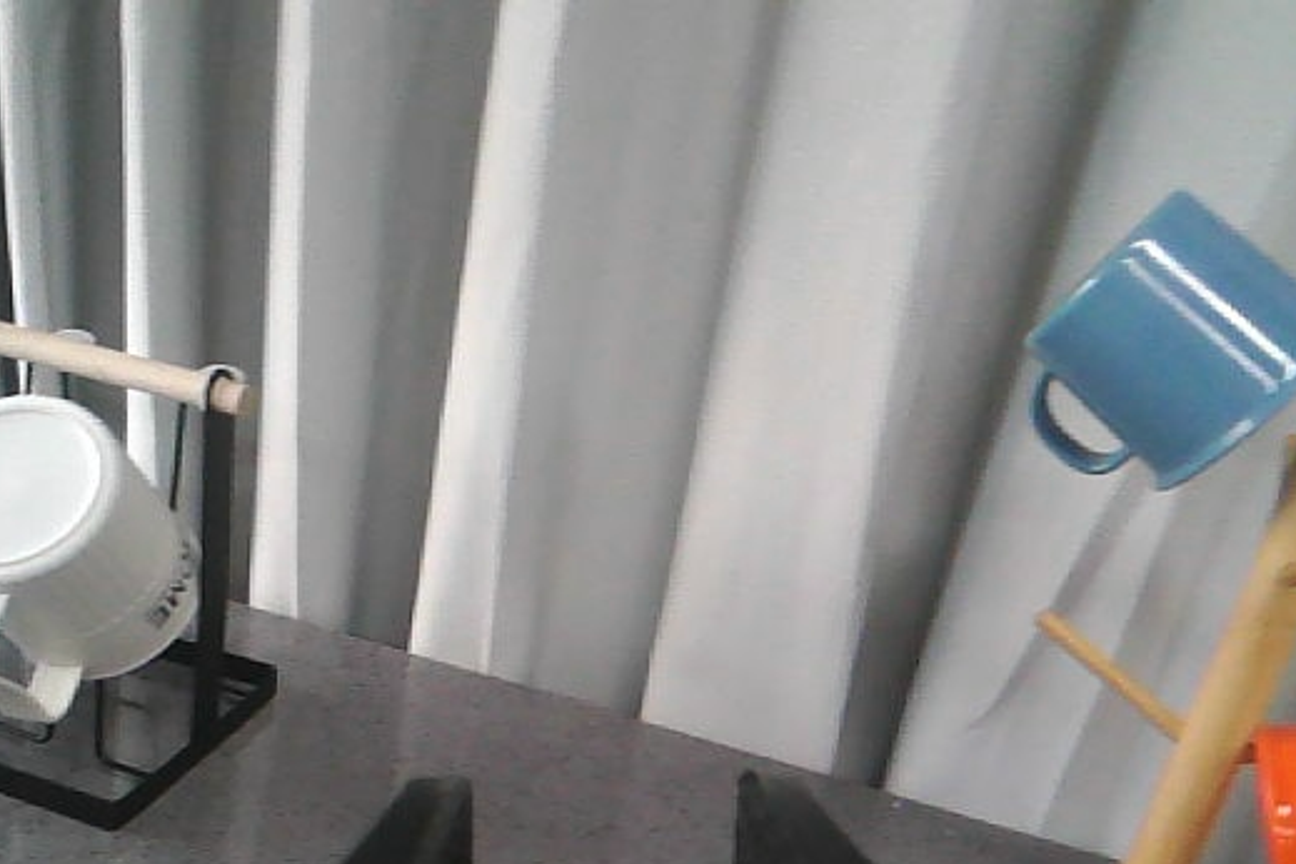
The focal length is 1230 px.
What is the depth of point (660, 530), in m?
0.651
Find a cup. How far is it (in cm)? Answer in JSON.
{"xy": [1189, 338], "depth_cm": 36.8}
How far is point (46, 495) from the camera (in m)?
0.447
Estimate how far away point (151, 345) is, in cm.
66.0
